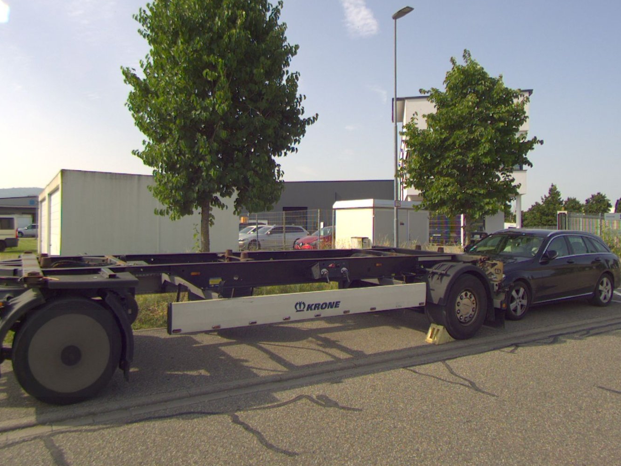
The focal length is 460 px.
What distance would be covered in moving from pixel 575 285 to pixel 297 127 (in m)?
5.97

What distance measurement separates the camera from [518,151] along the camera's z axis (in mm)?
11469

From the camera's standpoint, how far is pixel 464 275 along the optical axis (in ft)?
22.1

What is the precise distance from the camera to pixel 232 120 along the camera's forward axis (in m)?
7.38

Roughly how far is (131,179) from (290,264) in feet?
34.3

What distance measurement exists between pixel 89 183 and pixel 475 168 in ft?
36.7

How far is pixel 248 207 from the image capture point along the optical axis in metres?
7.42

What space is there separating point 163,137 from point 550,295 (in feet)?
24.2

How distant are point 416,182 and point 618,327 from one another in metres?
5.51

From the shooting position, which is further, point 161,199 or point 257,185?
point 257,185

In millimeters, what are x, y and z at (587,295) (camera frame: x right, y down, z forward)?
(5432, 1184, 9658)

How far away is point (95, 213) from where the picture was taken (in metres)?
13.7

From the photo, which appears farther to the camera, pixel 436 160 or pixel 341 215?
pixel 341 215

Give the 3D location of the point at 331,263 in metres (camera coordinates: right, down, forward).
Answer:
(0.24, 0.36, 5.73)

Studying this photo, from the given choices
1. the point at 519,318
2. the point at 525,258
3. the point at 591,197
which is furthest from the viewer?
the point at 591,197

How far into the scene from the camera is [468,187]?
1113 centimetres

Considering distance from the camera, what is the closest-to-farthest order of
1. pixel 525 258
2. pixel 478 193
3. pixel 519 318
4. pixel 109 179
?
pixel 519 318
pixel 525 258
pixel 478 193
pixel 109 179

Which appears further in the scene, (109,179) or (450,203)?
(109,179)

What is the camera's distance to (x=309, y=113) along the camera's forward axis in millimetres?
8500

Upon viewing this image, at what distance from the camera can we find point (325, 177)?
71672mm

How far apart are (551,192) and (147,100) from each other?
72905 mm

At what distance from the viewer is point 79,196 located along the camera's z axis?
1343cm

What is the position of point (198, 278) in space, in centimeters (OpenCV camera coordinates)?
(-123, 48, 497)
